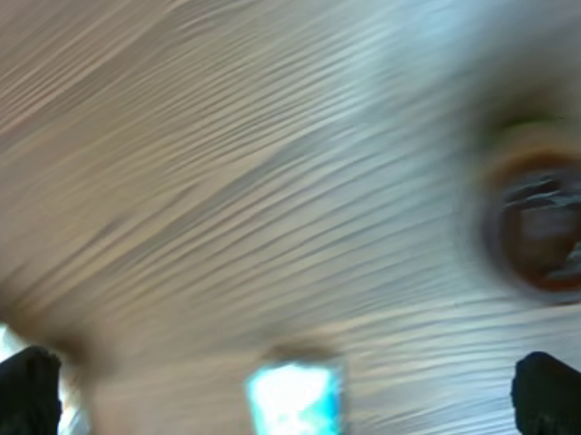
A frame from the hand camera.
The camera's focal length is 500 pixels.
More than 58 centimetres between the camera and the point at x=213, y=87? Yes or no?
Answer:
no
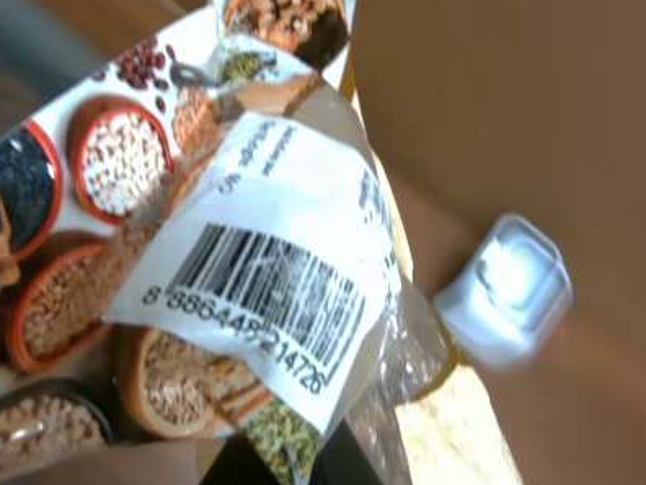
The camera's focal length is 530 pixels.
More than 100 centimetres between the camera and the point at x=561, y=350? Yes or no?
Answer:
no
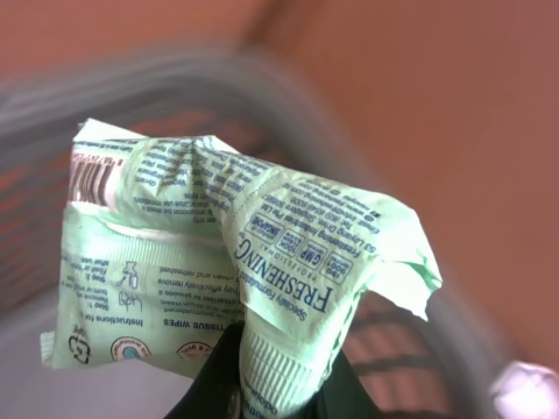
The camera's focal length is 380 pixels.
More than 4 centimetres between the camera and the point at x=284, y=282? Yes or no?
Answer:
yes
